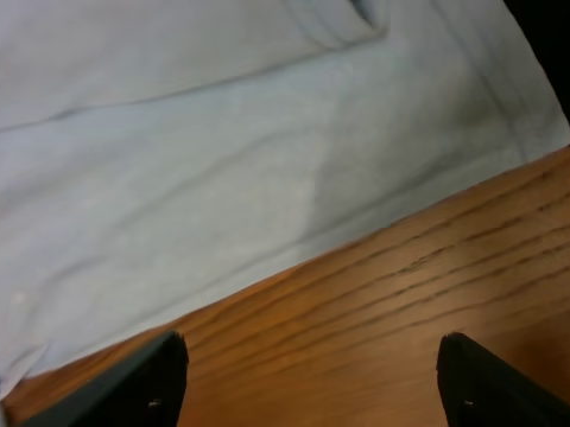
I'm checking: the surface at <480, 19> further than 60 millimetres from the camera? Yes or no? yes
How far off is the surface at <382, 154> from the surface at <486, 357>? The actual distance between the surface at <486, 357> and the surface at <382, 154> is close to 91 millimetres.
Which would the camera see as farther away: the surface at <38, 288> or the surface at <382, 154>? Of the surface at <38, 288> and the surface at <382, 154>, the one farther from the camera is the surface at <38, 288>.
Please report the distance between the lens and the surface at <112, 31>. The surface at <112, 31> has a depth from the camera of 163 millimetres.
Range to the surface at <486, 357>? Looking through the camera, the surface at <486, 357> is about 74 millimetres away.
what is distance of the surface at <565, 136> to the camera Along the camera's viewing axis, the surface at <565, 136> is 124 millimetres out.
